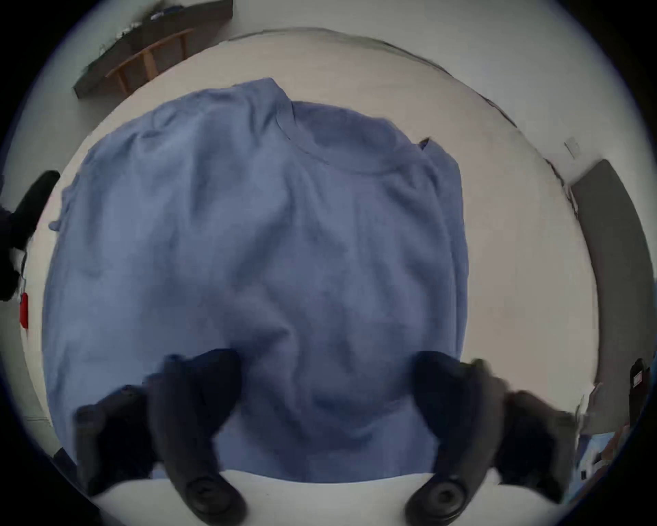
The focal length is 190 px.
Less than 20 cm from the camera: is that where the spot at pixel x=200, y=276 is?
A) No
B) Yes
Answer: B
Is the spot at pixel x=434, y=140 nearer than 8 cm to the camera or not?
A) Yes
B) No
Answer: B
Give the depth of the spot at pixel x=238, y=351 relative to the camera.
A) 8.8 cm
B) 2.7 cm
C) 1.5 cm
D) 4.9 cm
Answer: A
Compare the spot at pixel x=342, y=152 with the spot at pixel x=286, y=238: which one is closer to the camera?
A) the spot at pixel x=286, y=238
B) the spot at pixel x=342, y=152
Answer: A
How far back from the lens is the spot at pixel x=311, y=136?
A) 7.2 cm
B) 14.0 cm
C) 27.2 cm
Answer: B
Please give distance of the spot at pixel x=238, y=351 from the spot at pixel x=286, y=238.
A) 13.8 cm
B) 27.3 cm
C) 6.9 cm
Answer: C
